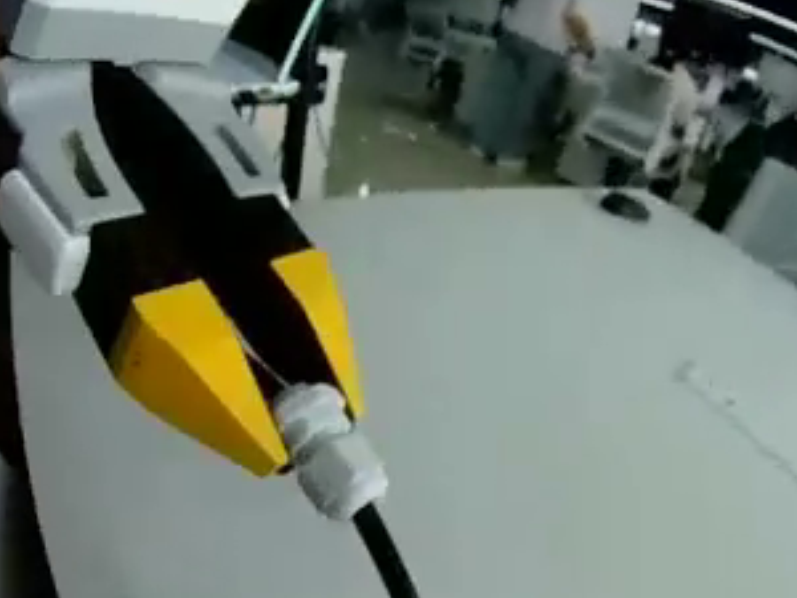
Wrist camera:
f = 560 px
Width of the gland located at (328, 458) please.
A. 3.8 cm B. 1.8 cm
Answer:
B.
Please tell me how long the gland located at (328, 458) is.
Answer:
3.1 cm.
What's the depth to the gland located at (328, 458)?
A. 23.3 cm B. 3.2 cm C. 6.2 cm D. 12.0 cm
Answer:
D.
